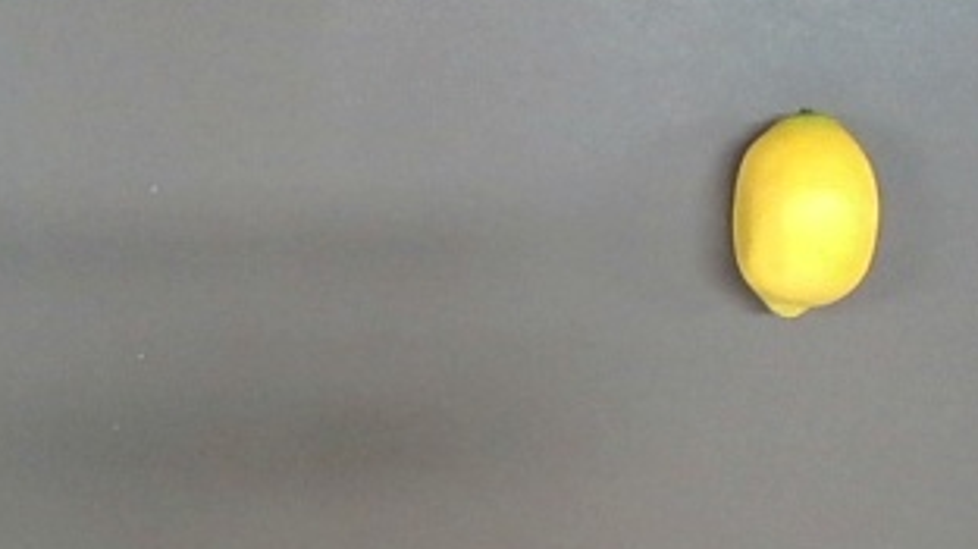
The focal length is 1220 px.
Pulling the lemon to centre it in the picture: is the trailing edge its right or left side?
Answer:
right
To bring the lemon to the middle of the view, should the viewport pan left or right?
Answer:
right
